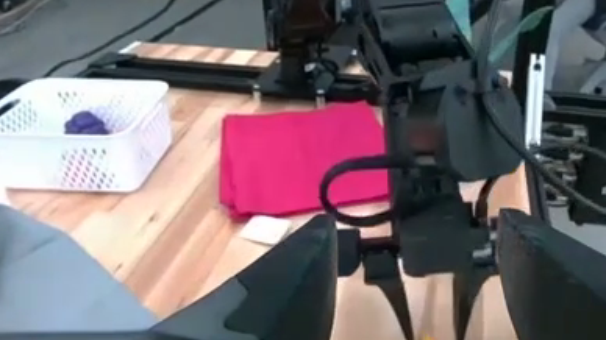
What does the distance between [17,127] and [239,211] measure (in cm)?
33.0

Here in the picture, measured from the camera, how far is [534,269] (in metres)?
0.082

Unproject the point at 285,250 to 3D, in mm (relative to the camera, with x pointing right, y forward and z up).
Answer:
(-3, 87, -13)

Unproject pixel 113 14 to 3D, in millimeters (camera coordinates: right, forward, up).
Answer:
(-1439, 4013, 1195)

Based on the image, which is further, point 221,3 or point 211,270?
point 221,3

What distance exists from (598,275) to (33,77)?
3480mm

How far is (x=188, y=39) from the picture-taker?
3434 millimetres

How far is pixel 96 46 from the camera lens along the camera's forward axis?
3492 mm

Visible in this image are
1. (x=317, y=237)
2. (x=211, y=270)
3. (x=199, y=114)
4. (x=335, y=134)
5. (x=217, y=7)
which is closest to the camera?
(x=317, y=237)

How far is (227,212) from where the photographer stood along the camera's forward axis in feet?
1.962

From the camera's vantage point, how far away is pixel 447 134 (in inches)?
11.73

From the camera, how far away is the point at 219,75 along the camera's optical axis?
2.955 ft

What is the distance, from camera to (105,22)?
3878 millimetres

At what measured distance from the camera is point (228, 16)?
3.824 meters

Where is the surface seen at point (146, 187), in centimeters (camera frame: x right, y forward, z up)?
(-19.0, 65.0, -2.1)

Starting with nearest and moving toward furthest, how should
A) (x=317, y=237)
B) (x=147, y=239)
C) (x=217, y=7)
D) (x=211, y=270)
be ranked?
(x=317, y=237), (x=211, y=270), (x=147, y=239), (x=217, y=7)

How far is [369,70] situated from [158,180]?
0.370 m

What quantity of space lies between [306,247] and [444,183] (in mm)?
294

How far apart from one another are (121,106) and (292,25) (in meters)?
0.266

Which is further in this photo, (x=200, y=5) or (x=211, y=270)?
(x=200, y=5)

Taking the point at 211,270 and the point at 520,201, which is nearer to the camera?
the point at 211,270

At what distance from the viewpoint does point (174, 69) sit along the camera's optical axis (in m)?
0.931

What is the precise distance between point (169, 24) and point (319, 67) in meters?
3.227
